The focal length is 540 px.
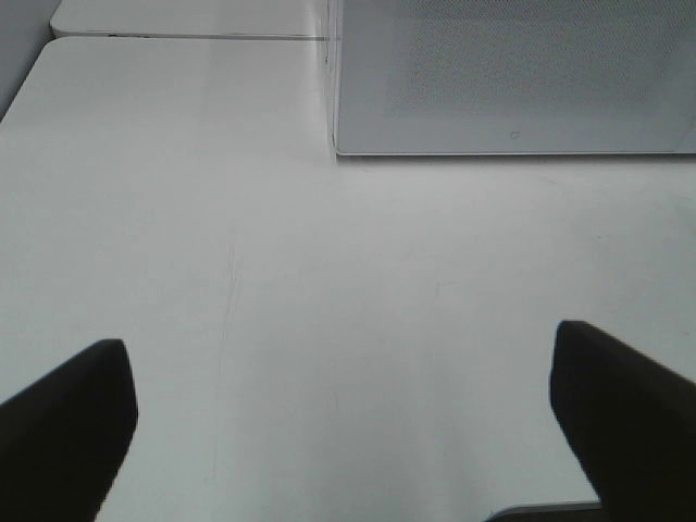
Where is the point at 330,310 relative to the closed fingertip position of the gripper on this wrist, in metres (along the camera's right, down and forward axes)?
(-0.013, 0.028, 0.315)

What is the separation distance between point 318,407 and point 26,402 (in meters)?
0.308

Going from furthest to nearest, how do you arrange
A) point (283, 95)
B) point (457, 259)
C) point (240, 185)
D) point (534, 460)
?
point (283, 95)
point (240, 185)
point (457, 259)
point (534, 460)

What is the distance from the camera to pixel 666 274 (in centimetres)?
47.5

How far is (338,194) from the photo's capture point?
525 millimetres

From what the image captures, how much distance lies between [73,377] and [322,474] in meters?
0.288

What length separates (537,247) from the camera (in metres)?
0.489

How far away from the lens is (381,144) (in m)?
0.531

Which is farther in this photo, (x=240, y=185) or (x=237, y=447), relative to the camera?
(x=240, y=185)

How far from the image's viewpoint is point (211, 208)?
0.505m

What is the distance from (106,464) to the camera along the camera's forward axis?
0.353 feet

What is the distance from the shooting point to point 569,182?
549 millimetres

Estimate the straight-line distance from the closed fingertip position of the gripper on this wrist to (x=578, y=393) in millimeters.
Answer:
49

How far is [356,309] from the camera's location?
1.437 feet

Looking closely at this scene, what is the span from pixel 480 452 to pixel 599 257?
0.222 meters

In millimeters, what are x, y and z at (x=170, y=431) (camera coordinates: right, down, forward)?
(-120, 132, 368)

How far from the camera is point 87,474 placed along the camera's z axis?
10.1 centimetres

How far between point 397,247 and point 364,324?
8.7cm

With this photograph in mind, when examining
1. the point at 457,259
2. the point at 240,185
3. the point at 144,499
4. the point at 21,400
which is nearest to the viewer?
the point at 21,400

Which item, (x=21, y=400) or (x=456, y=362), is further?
(x=456, y=362)

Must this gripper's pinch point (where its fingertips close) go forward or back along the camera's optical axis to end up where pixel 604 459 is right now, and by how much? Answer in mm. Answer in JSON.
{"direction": "back", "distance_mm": 18}

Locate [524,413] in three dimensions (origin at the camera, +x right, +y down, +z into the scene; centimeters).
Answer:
(12.8, 12.6, 38.6)

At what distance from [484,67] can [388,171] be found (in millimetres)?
135

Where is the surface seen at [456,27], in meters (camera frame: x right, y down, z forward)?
(0.091, -0.173, 0.447)

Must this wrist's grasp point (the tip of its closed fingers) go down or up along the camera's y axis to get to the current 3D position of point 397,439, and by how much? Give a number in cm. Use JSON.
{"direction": "down", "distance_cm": 10.7}

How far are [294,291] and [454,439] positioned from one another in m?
0.168

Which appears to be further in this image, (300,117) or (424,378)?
(300,117)
